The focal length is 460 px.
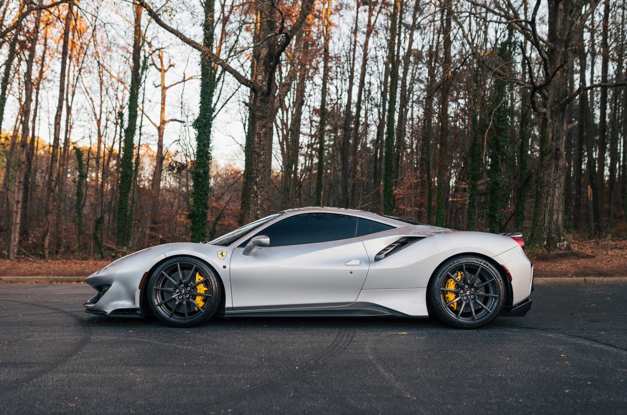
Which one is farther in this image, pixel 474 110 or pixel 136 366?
pixel 474 110

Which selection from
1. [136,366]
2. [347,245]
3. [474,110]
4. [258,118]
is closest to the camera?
[136,366]

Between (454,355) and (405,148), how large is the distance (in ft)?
106

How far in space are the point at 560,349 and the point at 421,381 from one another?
63.1 inches

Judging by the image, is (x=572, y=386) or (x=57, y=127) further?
(x=57, y=127)

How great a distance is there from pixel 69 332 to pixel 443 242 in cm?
383

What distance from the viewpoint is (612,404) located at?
2.63 metres

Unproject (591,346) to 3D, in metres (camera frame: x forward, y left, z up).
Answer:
(4.02, -2.43, -1.21)

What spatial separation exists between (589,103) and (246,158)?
2264cm

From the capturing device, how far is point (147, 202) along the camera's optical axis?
31578 mm

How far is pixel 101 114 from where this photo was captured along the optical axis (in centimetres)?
2856

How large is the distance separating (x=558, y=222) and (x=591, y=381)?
10.6 metres

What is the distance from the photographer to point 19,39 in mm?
12703

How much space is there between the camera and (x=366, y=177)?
38.4 metres

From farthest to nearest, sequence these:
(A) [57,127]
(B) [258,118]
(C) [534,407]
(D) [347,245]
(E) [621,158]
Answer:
(E) [621,158] > (A) [57,127] > (B) [258,118] > (D) [347,245] > (C) [534,407]

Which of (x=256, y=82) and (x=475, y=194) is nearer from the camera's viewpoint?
(x=256, y=82)

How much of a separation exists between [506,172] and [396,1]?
1056 cm

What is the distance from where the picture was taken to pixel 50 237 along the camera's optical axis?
26.5 m

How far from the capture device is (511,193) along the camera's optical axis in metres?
28.7

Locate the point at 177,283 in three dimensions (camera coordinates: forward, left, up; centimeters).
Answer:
(472, 140, -78)

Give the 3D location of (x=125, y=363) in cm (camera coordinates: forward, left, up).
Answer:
(343, 140, -116)

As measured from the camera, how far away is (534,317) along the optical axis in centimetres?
547

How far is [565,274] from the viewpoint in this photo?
32.1ft
